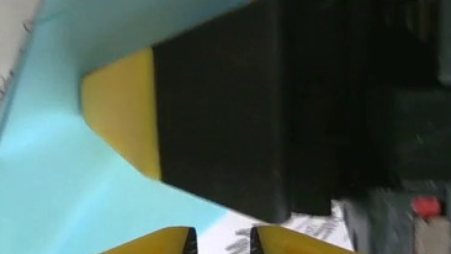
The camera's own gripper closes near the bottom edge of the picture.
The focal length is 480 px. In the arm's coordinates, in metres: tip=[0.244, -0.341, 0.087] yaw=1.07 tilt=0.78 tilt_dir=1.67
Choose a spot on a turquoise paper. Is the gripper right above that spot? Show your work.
Turquoise paper: at (47, 196)
Going straight down, the gripper lands at: (73, 174)
Offset right in the picture ≈ -0.008 m
Offset up in the picture ≈ -0.006 m
Picture right, in the arm's axes = (cos(yaw), sin(yaw)) = (cos(1.07), sin(1.07)) = (0.480, 0.877)
Picture up, in the arm's axes = (-sin(yaw), cos(yaw)) = (-0.877, 0.480)
Move = offset right × picture right + offset up × picture up = -0.008 × (0.480, 0.877) + (-0.006) × (-0.877, 0.480) = (0.001, -0.010) m
Target = tip + move = (0.244, -0.341) + (0.001, -0.010) = (0.245, -0.351) m
Distance to move = √(0.001² + (-0.010)²) = 0.010 m
Lined up (within 0.02 m)? 0.010 < 0.02, so yes
